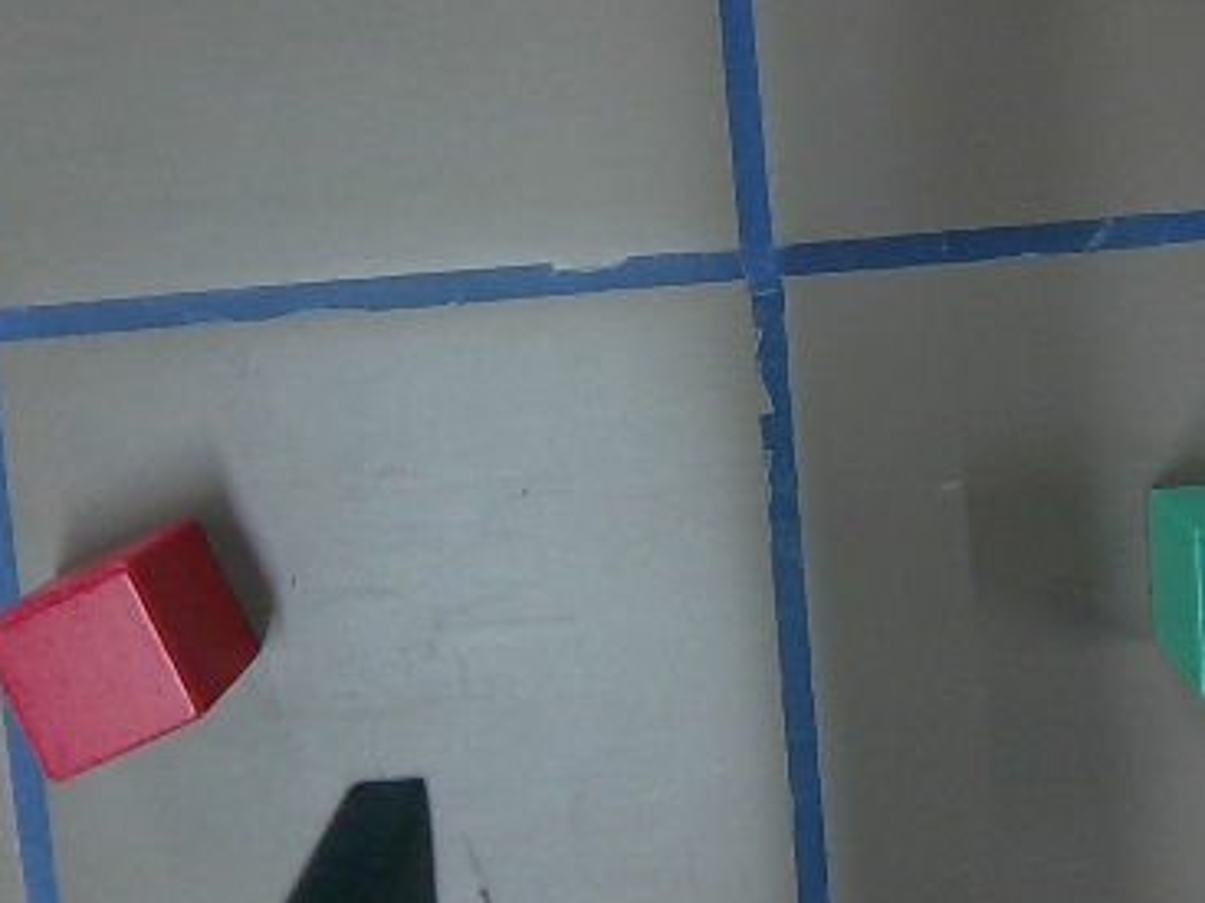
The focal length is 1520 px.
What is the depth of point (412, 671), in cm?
47.3
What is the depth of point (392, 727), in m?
0.475
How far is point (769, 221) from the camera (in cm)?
46.1
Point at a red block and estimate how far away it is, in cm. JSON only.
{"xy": [113, 655], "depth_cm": 41.9}
